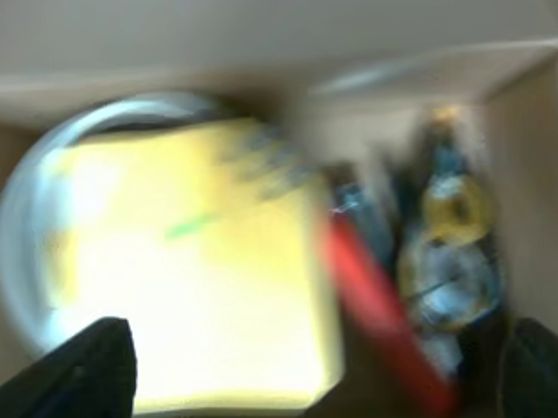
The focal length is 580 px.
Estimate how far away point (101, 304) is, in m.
0.161
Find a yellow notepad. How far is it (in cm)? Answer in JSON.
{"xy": [186, 254], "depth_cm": 16.2}
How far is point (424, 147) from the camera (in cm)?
25.9
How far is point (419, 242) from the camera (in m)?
0.233
